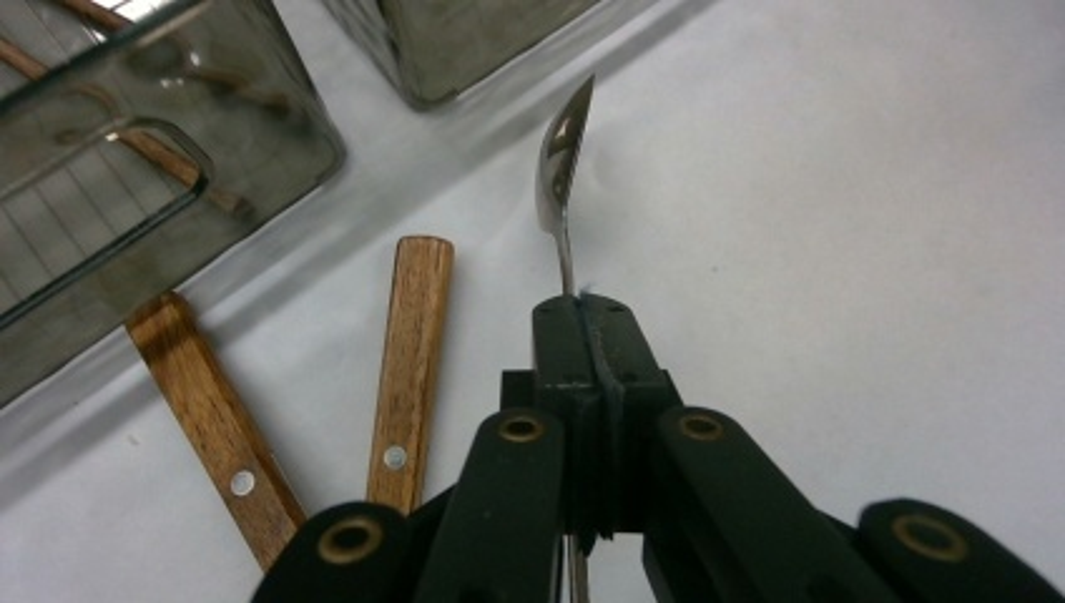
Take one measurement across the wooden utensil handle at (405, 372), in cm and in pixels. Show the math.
Actual span ≈ 1.4 cm
Opposite edges: (383, 369), (435, 376)
Span in the image = sqrt((435 - 383)^2 + (376 - 369)^2) = 52 px
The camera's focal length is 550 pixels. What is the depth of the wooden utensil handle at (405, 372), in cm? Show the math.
Distance from the camera = focal length * actual span / span in the image = 550 * 1.4 / 52 = 14.8 cm
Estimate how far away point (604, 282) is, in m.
0.168
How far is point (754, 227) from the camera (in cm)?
17.4
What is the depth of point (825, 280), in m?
0.170
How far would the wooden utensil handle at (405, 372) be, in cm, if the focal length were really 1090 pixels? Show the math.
Distance from the camera = focal length * actual span / span in the image = 1090 * 1.4 / 52 = 29.3 cm
